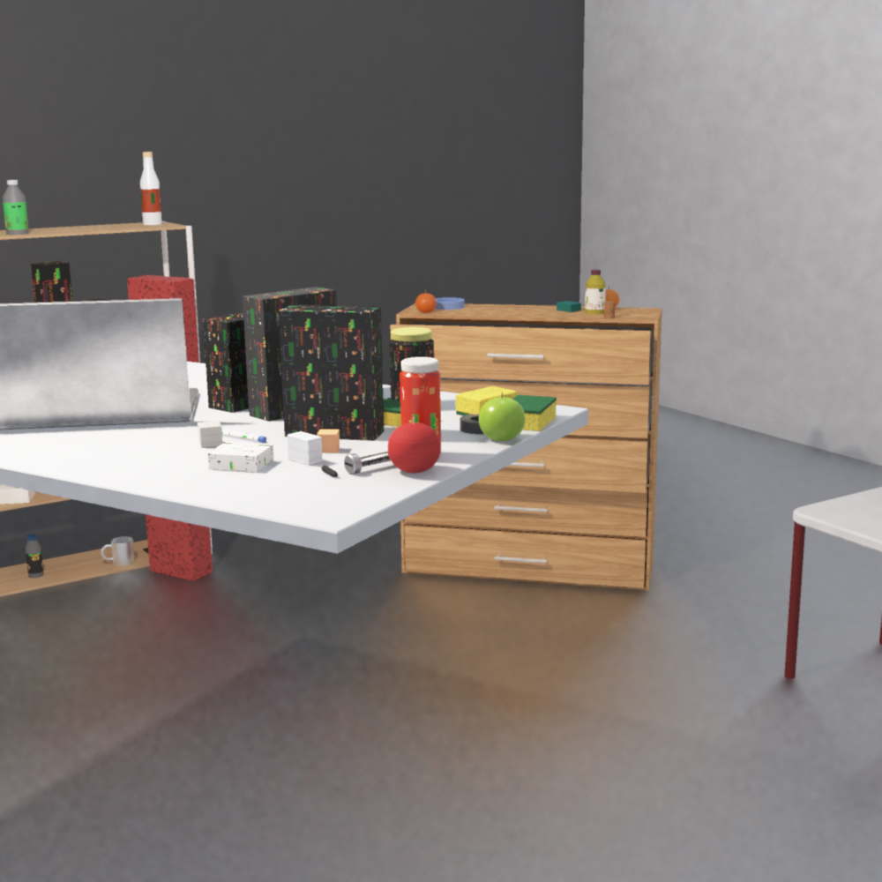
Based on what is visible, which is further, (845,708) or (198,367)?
(845,708)

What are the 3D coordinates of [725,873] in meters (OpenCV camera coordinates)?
(0.558, 0.849, 2.381)

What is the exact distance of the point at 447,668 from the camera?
3.29 metres

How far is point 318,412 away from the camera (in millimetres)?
2010

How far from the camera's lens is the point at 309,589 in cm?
385.4

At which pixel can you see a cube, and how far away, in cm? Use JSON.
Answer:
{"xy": [210, 434], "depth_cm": 196.8}

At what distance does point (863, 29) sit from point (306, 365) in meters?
3.81

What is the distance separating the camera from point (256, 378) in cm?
214.4

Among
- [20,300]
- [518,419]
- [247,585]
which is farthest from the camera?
[20,300]

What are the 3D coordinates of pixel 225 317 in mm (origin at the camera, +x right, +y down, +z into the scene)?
(-392, -224, 2209)

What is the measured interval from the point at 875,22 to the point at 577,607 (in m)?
2.80

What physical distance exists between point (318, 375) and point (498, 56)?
4523 millimetres

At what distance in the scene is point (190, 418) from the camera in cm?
215.0

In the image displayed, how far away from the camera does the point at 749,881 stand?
2356 mm

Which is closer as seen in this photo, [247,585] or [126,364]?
[126,364]

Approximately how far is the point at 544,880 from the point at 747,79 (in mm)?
4132

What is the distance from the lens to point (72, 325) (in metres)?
2.05

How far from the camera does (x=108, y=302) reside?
2.04m

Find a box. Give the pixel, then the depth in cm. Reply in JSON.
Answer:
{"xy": [332, 370], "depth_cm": 198.7}
